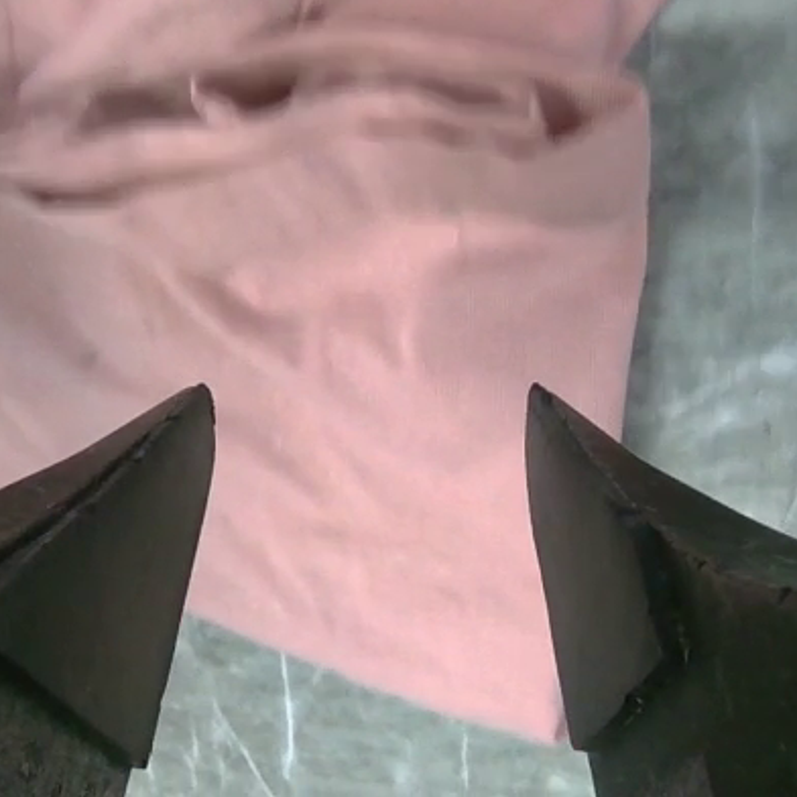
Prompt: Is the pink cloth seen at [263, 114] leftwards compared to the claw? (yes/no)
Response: yes

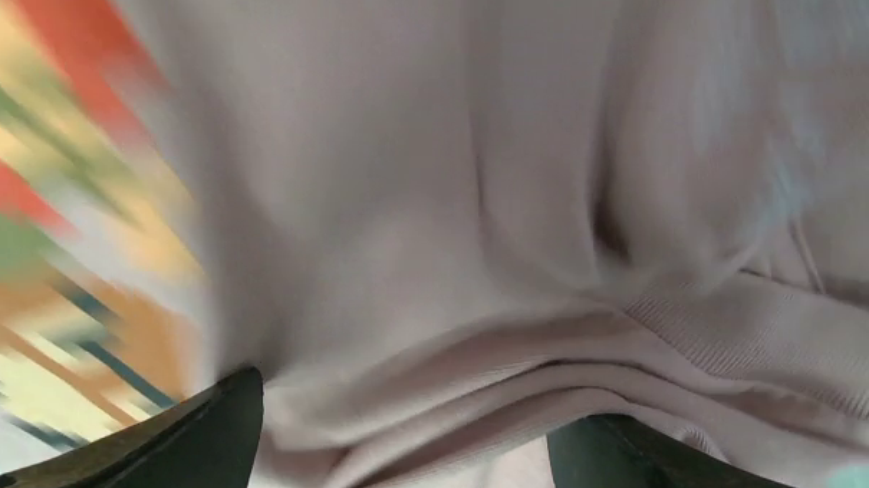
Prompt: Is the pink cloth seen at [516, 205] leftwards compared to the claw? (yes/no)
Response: no

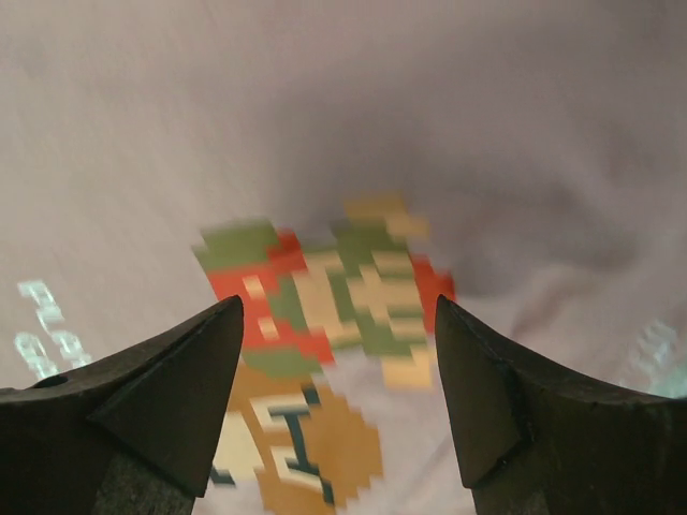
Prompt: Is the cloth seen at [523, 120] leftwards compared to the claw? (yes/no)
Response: no

